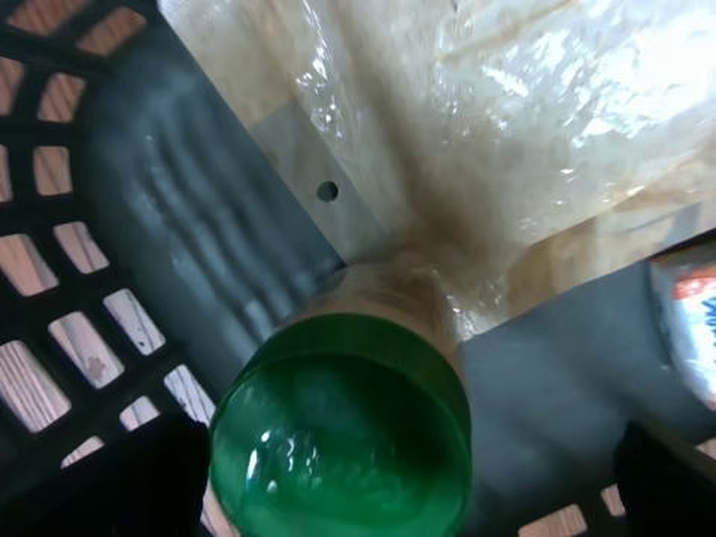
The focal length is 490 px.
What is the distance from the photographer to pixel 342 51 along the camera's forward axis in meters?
0.142

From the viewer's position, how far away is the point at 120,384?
0.549 ft

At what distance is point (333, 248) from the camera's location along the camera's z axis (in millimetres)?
192

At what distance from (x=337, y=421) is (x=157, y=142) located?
0.136m

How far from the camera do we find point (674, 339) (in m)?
0.159

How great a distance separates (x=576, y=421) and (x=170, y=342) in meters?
0.165

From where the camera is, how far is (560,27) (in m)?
0.114

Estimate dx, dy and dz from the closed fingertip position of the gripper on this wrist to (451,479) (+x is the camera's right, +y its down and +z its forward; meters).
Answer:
(0.013, 0.015, 0.015)

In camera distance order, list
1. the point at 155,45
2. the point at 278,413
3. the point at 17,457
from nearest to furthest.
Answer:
the point at 278,413 → the point at 17,457 → the point at 155,45

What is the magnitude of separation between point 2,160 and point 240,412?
0.367ft

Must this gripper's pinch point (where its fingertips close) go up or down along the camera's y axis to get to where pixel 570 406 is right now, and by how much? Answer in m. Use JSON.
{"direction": "down", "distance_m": 0.023}

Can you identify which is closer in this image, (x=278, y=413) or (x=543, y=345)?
(x=278, y=413)

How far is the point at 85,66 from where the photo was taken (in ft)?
0.540

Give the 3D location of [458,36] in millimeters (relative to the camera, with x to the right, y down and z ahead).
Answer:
(26, -59, 122)

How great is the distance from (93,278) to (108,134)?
0.175ft

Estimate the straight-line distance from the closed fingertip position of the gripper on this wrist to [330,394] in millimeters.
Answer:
22

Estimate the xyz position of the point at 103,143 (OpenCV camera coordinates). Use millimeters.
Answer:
(-93, -46, 189)

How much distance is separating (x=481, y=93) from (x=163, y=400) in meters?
0.147

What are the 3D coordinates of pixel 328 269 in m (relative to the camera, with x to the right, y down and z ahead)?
(-0.011, 0.000, 0.194)

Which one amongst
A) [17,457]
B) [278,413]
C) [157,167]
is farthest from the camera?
[157,167]

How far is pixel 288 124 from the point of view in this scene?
0.517 feet

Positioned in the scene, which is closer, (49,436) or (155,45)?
(49,436)

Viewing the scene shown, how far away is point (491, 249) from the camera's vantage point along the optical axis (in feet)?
0.505

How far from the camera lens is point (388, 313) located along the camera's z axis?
0.127 m

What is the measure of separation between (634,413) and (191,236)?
192 millimetres

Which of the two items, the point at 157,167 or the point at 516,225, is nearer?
the point at 516,225

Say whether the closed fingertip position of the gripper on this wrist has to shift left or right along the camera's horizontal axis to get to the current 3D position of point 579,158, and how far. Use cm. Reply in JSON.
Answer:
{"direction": "right", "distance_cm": 5.1}
